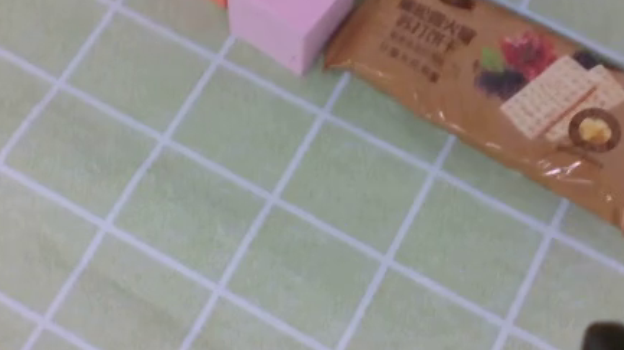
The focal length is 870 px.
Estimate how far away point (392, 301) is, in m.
0.315
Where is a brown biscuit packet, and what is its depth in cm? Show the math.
Position in the image: (588, 130)
Endpoints: (484, 152), (552, 31)
Size in the image = sqrt((552 - 484)**2 + (152 - 31)**2) = 139 px
True size ~ 5.5 cm
Depth = focal length * true size / size in the image = 870 * 5.5 / 139 = 34.4 cm
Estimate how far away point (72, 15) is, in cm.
35.2
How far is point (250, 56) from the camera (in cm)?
34.8
